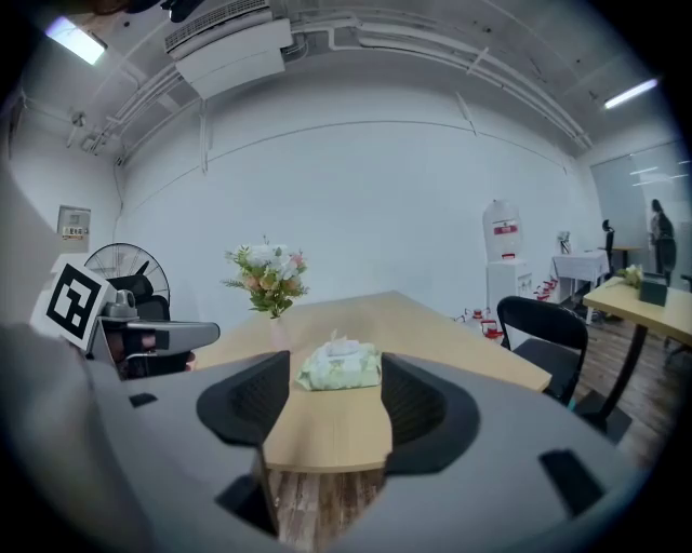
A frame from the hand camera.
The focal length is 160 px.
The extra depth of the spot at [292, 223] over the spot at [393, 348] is 0.656m.
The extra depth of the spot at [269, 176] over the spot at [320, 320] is 0.295m.
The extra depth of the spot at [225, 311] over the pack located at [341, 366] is 0.854m.
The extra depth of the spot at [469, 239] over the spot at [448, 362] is 0.773m.
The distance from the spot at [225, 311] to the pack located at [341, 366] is 1.267m.
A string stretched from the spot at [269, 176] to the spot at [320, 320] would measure 1.077m.
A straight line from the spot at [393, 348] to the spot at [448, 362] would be 0.150m long.
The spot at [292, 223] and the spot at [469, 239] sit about 1.355m from each other.
